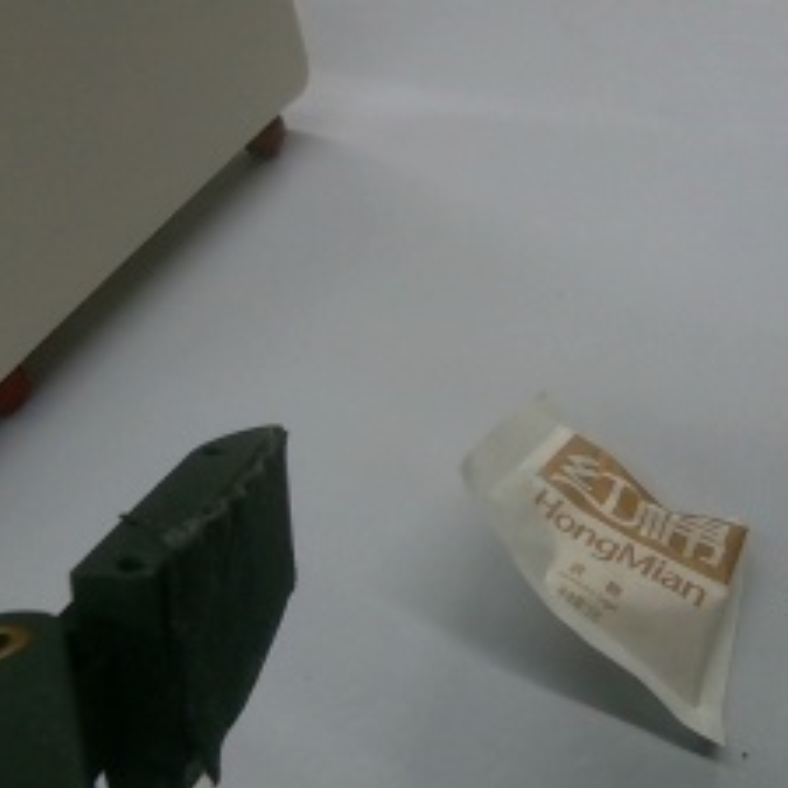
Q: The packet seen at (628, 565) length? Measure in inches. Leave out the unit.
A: 2.5
